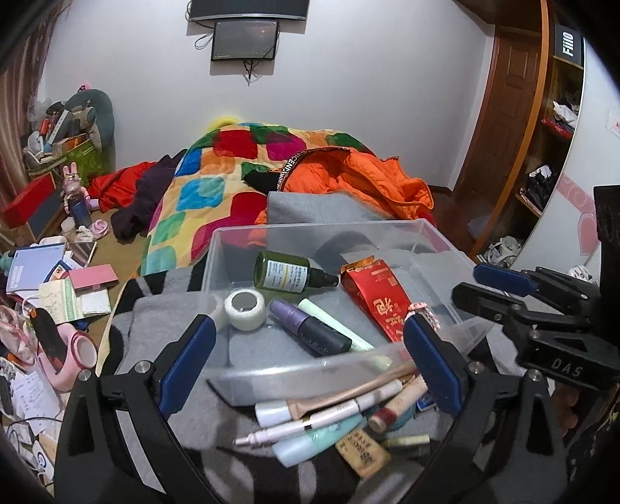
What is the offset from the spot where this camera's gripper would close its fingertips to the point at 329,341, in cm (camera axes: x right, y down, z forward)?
(1.7, 4.3, 6.1)

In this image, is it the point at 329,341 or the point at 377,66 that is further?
the point at 377,66

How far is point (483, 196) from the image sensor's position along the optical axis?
1744mm

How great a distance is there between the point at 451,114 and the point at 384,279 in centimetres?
225.3

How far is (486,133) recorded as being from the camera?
155.6 cm

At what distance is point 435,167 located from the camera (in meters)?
2.054

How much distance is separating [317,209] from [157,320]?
0.980 feet

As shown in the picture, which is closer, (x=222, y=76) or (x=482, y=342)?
(x=482, y=342)

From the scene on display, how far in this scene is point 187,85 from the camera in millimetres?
1129

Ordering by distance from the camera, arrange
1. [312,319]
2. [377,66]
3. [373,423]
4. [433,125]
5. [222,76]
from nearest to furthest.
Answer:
[373,423], [312,319], [222,76], [377,66], [433,125]

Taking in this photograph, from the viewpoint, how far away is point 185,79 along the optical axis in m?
1.093

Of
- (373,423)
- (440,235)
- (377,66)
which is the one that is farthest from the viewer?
(377,66)

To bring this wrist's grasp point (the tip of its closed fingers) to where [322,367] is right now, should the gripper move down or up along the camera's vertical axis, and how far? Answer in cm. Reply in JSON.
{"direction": "down", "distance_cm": 3.3}

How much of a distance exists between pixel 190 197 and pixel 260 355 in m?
0.502

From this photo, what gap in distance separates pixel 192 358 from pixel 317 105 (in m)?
1.759

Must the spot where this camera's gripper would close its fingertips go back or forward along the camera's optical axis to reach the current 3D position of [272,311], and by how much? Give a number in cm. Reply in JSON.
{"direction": "forward", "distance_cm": 10.1}

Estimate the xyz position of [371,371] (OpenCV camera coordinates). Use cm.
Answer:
(4.3, 8.5, 14.8)

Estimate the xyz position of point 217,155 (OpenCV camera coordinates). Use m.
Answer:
(-0.291, -0.296, 0.665)

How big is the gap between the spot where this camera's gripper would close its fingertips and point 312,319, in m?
0.086

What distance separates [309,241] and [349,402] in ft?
0.556

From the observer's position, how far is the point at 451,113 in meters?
1.647

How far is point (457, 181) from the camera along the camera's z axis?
2.081 metres

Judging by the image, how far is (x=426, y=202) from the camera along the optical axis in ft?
1.820

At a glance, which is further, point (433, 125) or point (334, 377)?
point (433, 125)

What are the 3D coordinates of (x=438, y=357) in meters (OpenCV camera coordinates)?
(0.047, 0.040, 0.072)

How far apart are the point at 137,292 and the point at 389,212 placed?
1.579ft

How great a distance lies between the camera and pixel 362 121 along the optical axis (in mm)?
1622
